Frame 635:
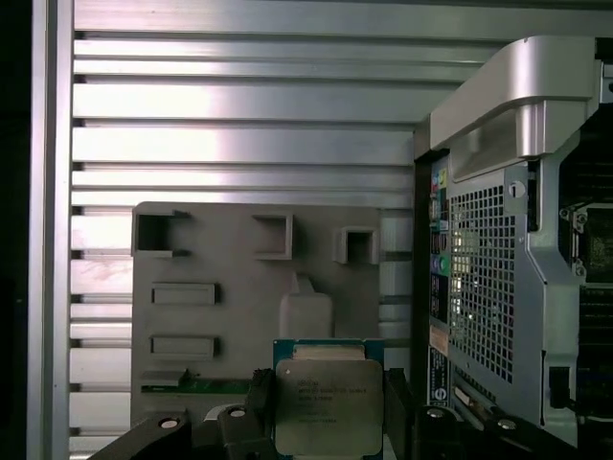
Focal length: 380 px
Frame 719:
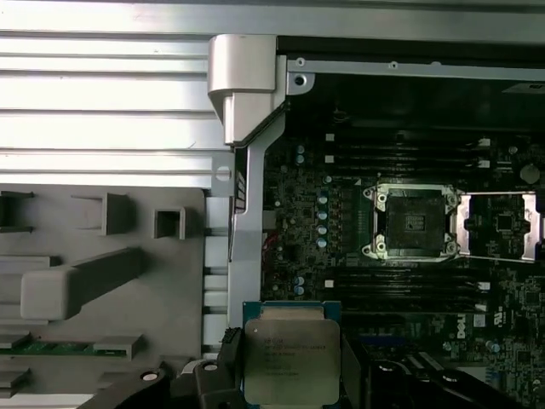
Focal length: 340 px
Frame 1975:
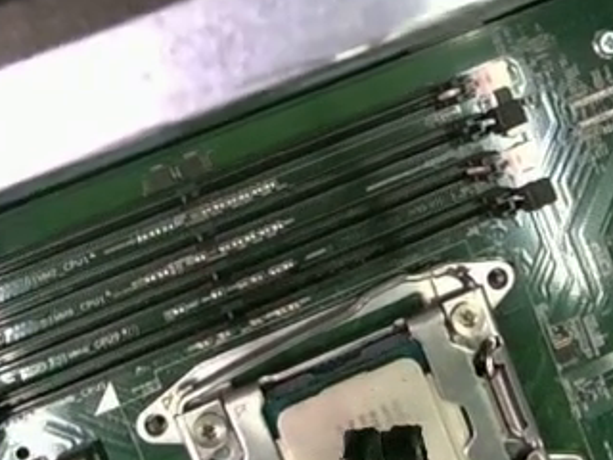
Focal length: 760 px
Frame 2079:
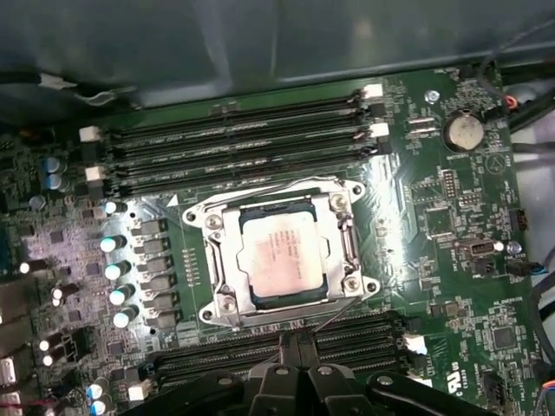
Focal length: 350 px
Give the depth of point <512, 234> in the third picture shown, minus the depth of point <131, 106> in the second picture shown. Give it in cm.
-13.9 centimetres
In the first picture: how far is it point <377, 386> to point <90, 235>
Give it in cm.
Approx. 29.7 centimetres
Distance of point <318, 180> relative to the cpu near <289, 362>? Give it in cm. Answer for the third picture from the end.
Approx. 20.5 centimetres
